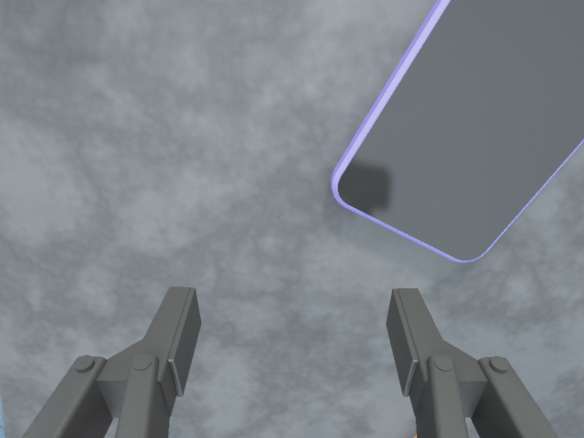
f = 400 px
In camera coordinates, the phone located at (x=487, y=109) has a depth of 146 millimetres.
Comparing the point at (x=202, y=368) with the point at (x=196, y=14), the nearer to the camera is the point at (x=196, y=14).
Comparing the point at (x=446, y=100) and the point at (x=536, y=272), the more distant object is the point at (x=536, y=272).
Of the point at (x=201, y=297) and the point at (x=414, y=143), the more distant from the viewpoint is the point at (x=201, y=297).
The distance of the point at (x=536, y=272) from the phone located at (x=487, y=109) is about 90 millimetres.
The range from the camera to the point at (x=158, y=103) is 152 millimetres.
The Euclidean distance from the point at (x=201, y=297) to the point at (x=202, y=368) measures 47 millimetres.
